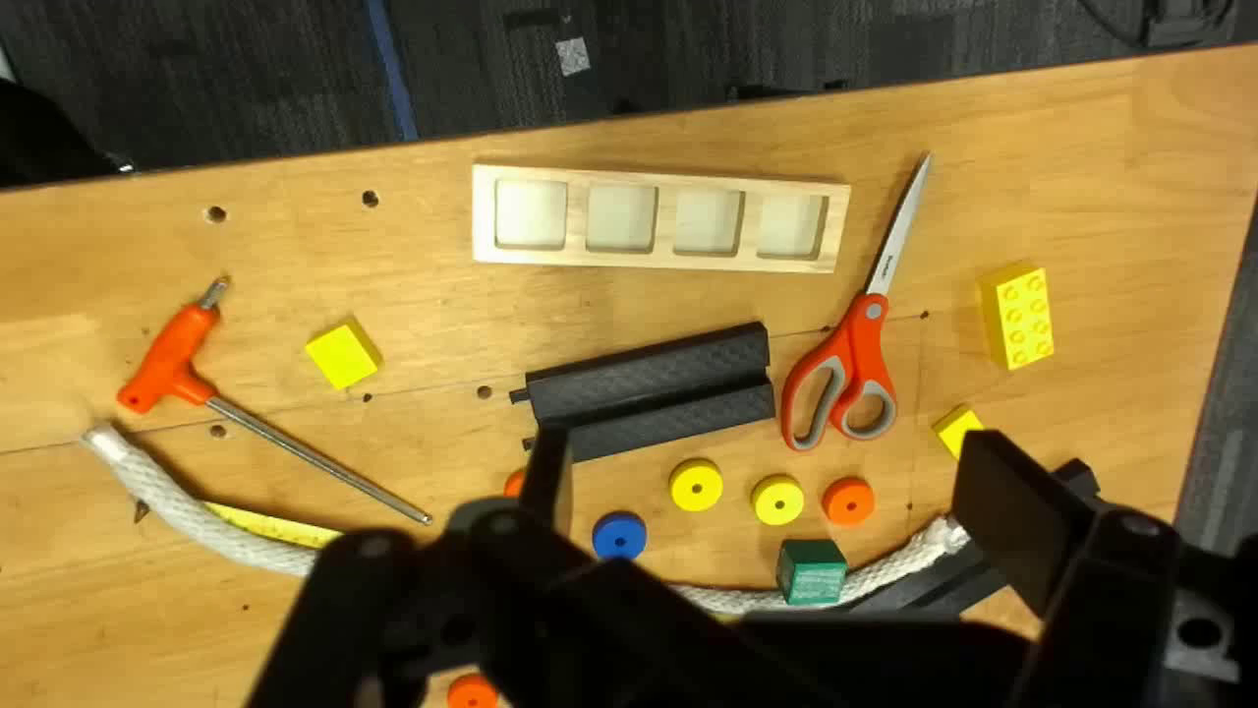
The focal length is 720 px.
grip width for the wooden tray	5.3 cm
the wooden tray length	21.5 cm
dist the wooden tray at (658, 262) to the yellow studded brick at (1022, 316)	24.2 cm
